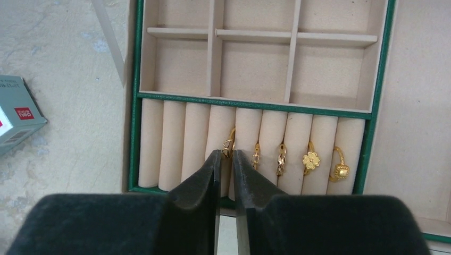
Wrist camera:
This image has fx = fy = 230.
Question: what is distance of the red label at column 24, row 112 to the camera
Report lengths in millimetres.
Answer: 215 millimetres

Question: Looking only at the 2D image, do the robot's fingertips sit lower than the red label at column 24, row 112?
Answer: yes

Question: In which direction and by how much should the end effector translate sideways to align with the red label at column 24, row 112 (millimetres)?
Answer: left: 193 millimetres

